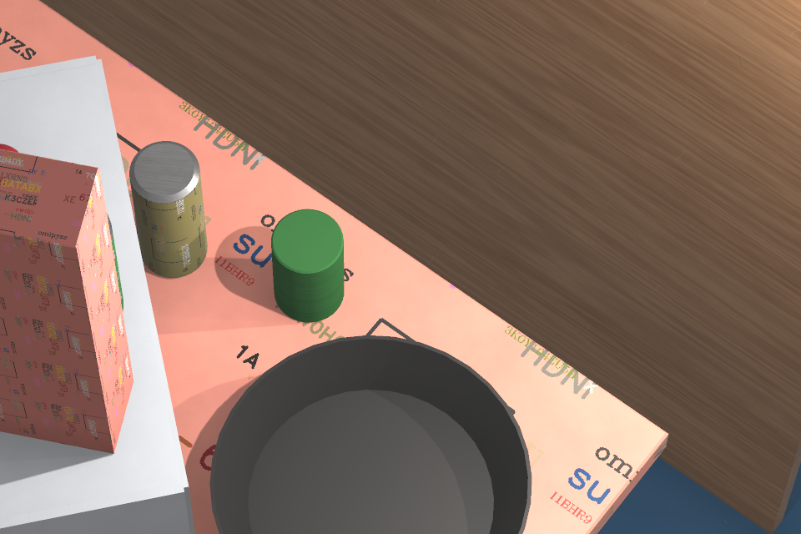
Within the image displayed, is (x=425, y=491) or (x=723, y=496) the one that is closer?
(x=425, y=491)

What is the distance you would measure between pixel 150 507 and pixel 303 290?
1.198 feet

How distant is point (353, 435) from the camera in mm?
2400

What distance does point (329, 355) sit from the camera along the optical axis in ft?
7.853

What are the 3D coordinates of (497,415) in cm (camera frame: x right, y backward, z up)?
(7.3, -237.3, -11.2)

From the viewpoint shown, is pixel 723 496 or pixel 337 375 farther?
pixel 723 496

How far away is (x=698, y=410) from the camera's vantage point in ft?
10.003

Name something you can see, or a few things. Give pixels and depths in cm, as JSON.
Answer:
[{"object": "can", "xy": [168, 209], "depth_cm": 235.4}]

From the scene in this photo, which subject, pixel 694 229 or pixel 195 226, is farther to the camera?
pixel 694 229

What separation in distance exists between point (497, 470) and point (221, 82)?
3.056 ft

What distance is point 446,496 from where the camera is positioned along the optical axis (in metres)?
2.378

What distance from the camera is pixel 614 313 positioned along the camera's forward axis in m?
3.007

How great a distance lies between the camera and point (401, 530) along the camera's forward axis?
7.760ft

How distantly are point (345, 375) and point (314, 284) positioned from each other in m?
0.076

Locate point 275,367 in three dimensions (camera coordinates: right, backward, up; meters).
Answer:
(-0.094, -2.379, -0.076)

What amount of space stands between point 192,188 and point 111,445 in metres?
0.342

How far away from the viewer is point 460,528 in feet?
7.763

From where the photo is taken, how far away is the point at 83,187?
1.820m
